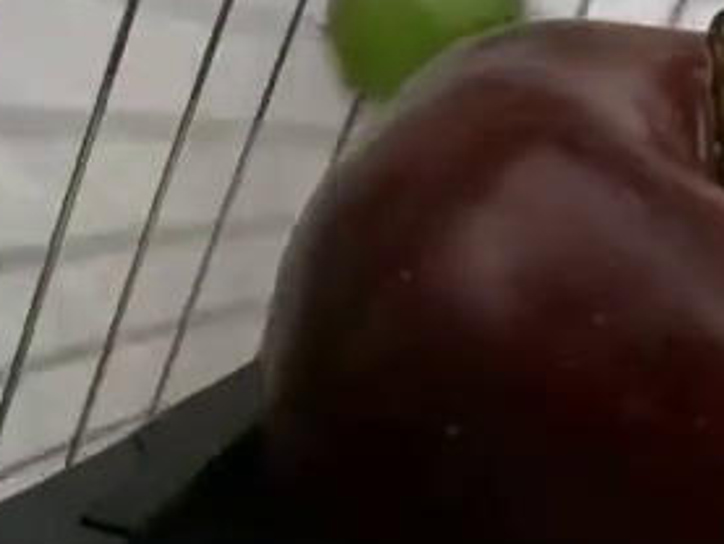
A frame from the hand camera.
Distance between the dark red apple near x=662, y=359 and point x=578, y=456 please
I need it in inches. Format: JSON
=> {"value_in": 0.4}
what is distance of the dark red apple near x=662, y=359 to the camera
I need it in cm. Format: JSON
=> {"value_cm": 5.7}
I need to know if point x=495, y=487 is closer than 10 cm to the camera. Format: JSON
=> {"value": true}
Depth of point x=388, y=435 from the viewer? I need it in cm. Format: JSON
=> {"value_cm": 6.8}
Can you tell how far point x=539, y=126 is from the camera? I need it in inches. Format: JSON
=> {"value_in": 2.6}
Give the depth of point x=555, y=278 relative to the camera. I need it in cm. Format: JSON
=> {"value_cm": 6.0}
